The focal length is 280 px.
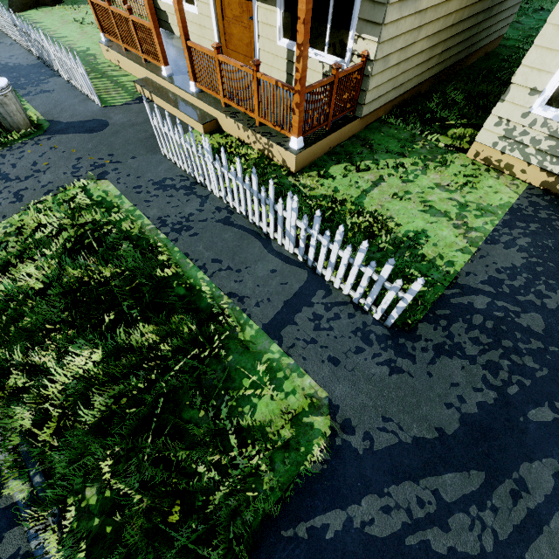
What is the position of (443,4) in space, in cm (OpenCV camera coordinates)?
(329, -552, 561)

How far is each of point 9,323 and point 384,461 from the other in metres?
4.93

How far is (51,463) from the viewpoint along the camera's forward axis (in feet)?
9.39

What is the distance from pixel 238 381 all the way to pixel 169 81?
725cm

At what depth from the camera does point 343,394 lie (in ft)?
10.7

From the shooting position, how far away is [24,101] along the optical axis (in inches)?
282

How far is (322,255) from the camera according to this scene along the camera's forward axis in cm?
385

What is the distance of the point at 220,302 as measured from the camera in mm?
3949

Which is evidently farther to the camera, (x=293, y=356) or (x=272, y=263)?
(x=272, y=263)

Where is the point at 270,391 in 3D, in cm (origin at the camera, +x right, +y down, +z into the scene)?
(-11, 129, 320)

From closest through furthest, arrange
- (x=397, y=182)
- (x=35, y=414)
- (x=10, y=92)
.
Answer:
(x=35, y=414) < (x=397, y=182) < (x=10, y=92)

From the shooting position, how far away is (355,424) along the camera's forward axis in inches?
122

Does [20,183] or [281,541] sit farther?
[20,183]

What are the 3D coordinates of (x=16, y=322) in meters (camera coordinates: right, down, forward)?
(-3.49, 0.57, 3.71)

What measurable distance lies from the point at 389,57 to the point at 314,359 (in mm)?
5859

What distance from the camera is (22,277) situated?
13.0 ft

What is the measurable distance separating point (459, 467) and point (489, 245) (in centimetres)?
327

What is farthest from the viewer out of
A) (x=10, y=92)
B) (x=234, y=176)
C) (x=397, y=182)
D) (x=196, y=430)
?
(x=10, y=92)

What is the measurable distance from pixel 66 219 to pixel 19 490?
3.89 metres

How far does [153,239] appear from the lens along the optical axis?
456cm

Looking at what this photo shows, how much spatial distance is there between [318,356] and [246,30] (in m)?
7.83

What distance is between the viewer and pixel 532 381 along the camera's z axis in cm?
334

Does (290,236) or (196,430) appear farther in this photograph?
(290,236)
